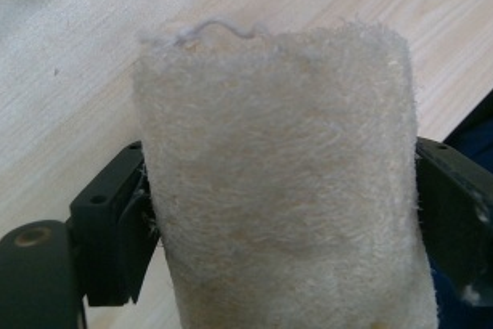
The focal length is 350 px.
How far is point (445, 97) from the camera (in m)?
0.200
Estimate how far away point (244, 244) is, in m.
0.070
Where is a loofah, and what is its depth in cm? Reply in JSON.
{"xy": [277, 116], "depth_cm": 6.4}
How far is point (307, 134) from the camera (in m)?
0.065
